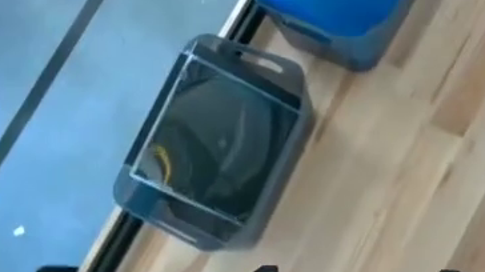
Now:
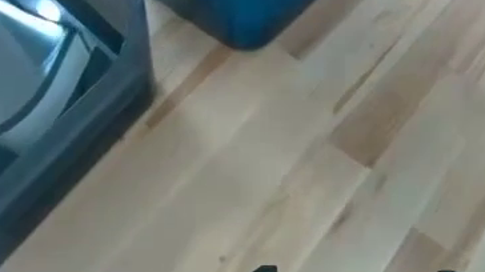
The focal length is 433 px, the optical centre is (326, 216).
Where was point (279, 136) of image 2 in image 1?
[396, 128]
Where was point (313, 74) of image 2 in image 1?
[413, 76]
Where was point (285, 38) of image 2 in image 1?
[390, 53]
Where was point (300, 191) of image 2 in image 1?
[416, 163]
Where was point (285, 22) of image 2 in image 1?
[387, 43]
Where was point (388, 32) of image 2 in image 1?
[464, 26]
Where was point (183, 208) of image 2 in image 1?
[347, 187]
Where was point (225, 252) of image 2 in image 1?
[377, 209]
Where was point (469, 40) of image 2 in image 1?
out of view
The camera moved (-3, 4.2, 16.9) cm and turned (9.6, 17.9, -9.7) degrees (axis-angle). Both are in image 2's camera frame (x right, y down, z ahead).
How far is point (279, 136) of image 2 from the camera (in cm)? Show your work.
In image 1: (396, 128)
Lens distortion: small
With the camera's turn undone = (396, 128) rotated by (-9.6, -17.9, 9.7) degrees = (267, 204)
Shift in y = 204 − 136 = 68 px
Pixels from centre = 204 − 216 = -12 px
Depth = (focal length × move down − pixels from centre × move ahead) / shift = (433 × 4.2 − (-12) × 16.9) / 68 = (1818.6 − (-202.8)) / 68 = 2021.4 / 68 = 29.7 cm
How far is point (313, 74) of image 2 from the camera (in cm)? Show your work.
In image 1: (413, 76)
Lens distortion: small
With the camera's turn undone = (413, 76) rotated by (-9.6, -17.9, 9.7) degrees = (291, 159)
Shift in y = 159 − 74 = 85 px
Pixels from centre = 159 − 216 = -57 px
Depth = (focal length × move down − pixels from centre × move ahead) / shift = (433 × 4.2 − (-57) × 16.9) / 85 = (1818.6 − (-963.3)) / 85 = 2781.9 / 85 = 32.7 cm
